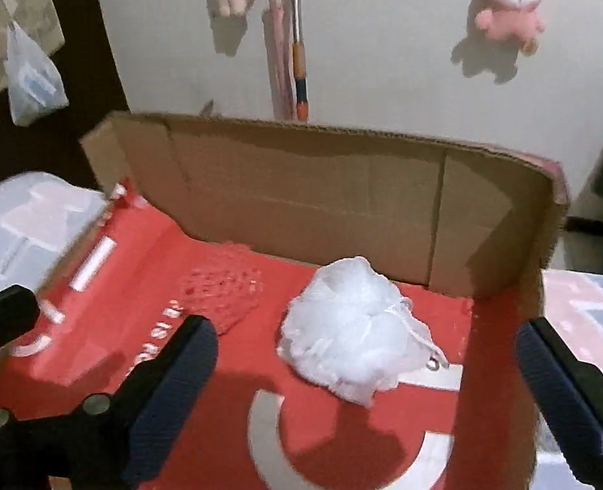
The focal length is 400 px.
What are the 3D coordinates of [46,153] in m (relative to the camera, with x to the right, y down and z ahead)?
(-0.929, -0.295, 1.194)

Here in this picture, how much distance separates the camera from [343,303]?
0.243 metres

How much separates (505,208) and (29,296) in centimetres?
25.8

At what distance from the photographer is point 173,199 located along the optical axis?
0.359 m

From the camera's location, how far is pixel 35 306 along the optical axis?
0.126 meters

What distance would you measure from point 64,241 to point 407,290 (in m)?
0.387

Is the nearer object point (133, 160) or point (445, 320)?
point (445, 320)

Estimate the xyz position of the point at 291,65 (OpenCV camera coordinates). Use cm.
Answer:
(-4.3, -54.3, 113.3)

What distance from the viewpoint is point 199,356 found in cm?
10.5

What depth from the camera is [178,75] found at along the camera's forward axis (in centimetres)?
134.5

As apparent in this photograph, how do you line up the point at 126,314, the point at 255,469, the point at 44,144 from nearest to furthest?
the point at 255,469 → the point at 126,314 → the point at 44,144

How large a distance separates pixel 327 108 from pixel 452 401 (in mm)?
1131

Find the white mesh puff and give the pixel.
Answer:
(355, 335)

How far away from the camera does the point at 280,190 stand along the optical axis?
0.298 meters

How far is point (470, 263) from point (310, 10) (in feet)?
3.300

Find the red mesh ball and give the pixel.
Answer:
(223, 293)

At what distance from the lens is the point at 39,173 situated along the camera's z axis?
54.1 cm

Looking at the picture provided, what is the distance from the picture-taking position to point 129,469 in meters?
0.066

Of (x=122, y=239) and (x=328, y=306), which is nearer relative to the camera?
(x=328, y=306)
